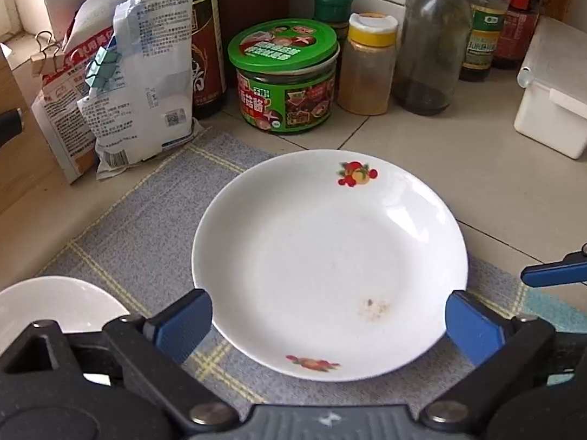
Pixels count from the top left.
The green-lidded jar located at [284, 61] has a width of 9.0 centimeters.
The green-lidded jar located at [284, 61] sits 32.0 centimeters from the camera.
